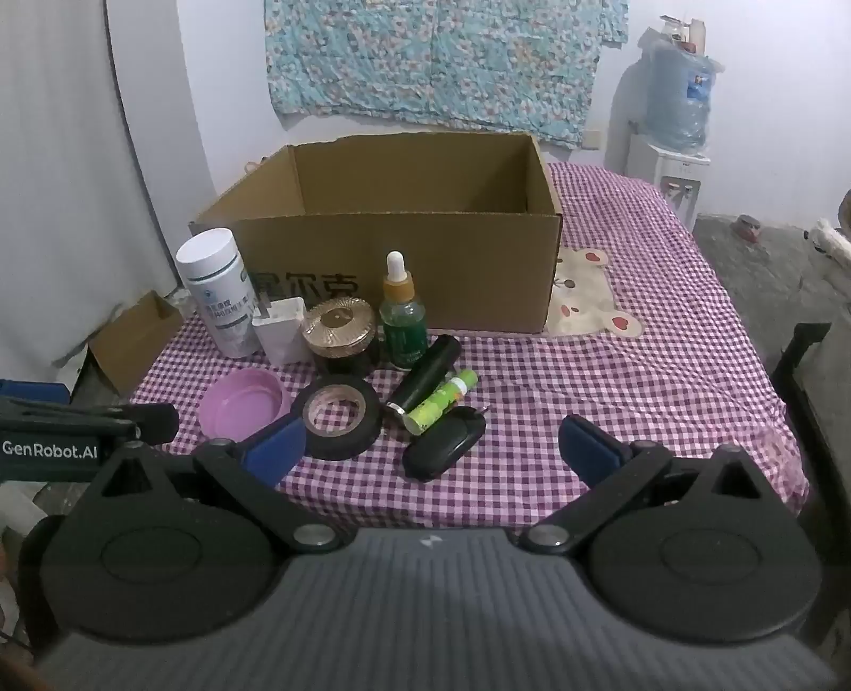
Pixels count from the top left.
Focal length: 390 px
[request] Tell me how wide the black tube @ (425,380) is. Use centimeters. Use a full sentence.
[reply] To fit around the black tube @ (425,380), the fingers should spread 2.5 centimeters.
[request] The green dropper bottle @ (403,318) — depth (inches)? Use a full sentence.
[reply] The camera sees the green dropper bottle @ (403,318) at a depth of 11.3 inches.
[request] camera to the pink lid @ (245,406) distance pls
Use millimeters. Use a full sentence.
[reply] The distance between the lens and the pink lid @ (245,406) is 291 millimeters.
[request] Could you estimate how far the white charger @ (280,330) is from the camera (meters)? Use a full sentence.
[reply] The camera sees the white charger @ (280,330) at a depth of 0.307 meters.
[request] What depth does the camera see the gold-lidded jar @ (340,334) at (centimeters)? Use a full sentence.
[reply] Relative to the camera, the gold-lidded jar @ (340,334) sits at a depth of 29.3 centimeters.
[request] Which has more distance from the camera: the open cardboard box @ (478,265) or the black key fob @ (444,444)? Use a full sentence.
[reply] Of the black key fob @ (444,444) and the open cardboard box @ (478,265), the more distant from the viewpoint is the open cardboard box.
